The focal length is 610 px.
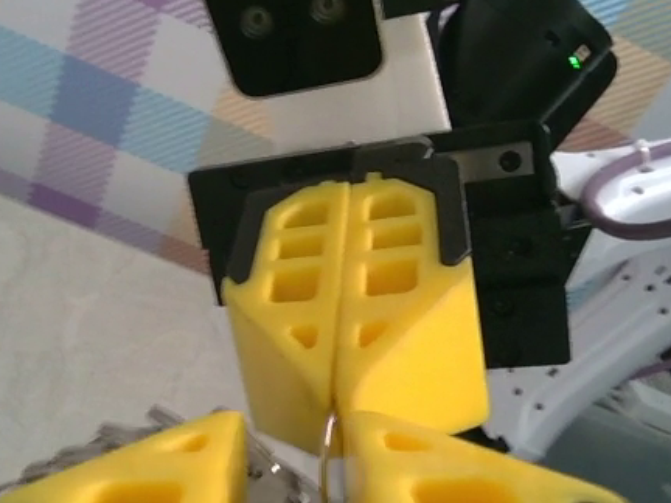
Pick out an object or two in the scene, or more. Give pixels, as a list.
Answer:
- ring wire [336, 478]

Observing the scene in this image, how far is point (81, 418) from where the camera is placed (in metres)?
0.497

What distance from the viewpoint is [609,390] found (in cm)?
45.9

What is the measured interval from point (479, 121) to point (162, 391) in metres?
0.430

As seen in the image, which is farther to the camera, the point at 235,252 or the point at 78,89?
the point at 78,89

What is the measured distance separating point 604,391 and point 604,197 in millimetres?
203

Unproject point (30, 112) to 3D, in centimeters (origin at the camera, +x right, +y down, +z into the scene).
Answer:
(-36.1, -16.4, 68.8)

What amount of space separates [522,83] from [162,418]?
0.423 m

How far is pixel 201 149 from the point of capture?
0.715 meters

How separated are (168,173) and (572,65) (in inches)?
22.94

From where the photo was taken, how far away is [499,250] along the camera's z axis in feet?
0.561

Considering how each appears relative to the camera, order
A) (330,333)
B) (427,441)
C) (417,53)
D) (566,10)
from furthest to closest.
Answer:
(566,10) → (417,53) → (330,333) → (427,441)

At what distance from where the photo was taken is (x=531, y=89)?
22.6 cm

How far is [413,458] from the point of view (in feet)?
0.251

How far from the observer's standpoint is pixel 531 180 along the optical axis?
0.171 m

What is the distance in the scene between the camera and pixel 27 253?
612mm

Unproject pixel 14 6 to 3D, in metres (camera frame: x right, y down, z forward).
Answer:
(-0.350, -0.267, 0.624)
